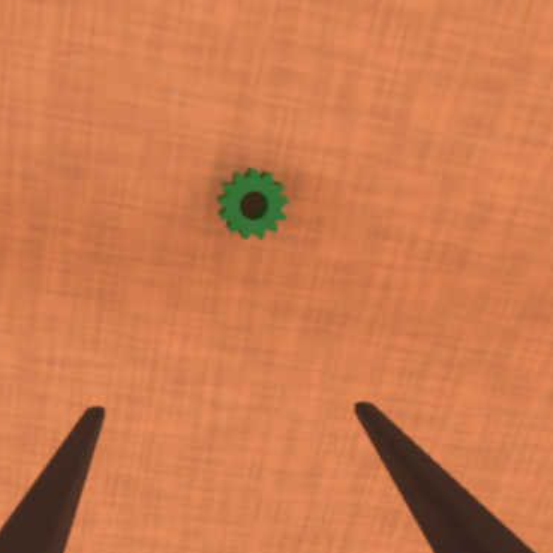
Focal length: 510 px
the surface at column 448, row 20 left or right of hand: right
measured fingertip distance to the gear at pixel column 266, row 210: 4.6 in
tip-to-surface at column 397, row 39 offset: right 3.3 in, then up 4.9 in, then forward 4.7 in
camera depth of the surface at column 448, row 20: 9.3 in
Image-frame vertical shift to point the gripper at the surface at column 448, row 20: up
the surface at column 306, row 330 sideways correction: right 1.9 in
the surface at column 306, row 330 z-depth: 10.7 in
